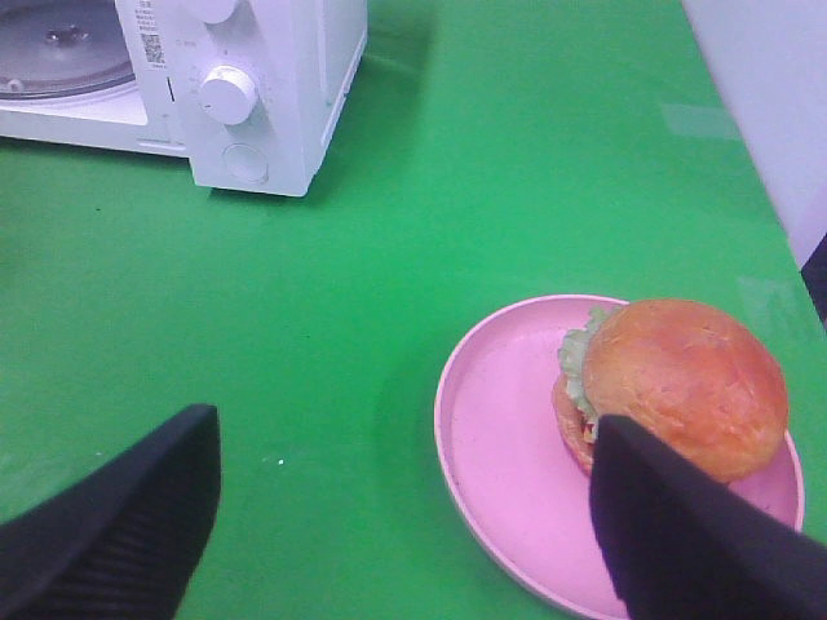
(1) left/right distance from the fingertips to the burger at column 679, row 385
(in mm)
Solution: Close to 131 mm right.
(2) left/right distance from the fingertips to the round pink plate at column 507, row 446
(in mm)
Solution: Close to 60 mm right.
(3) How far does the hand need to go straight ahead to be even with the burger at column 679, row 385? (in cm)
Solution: The burger at column 679, row 385 is 17.1 cm ahead.
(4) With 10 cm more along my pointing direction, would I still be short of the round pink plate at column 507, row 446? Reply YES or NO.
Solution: YES
